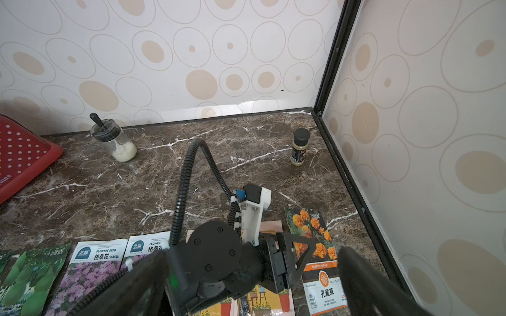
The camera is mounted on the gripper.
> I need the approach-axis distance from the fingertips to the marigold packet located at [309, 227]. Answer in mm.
~240 mm.
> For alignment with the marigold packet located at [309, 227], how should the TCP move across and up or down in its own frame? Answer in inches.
Right 5.2 in, down 9.2 in.
